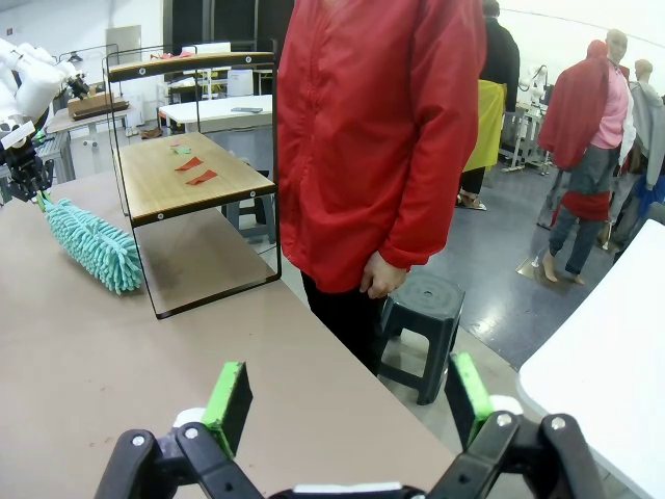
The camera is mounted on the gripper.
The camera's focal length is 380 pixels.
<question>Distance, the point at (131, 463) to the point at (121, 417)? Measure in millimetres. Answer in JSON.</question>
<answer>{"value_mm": 359}</answer>
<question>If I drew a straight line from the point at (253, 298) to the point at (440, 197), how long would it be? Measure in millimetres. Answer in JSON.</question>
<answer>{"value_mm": 330}</answer>
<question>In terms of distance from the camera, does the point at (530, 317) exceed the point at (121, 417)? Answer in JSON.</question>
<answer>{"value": true}</answer>
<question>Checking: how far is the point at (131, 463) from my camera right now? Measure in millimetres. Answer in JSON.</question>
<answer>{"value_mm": 76}</answer>
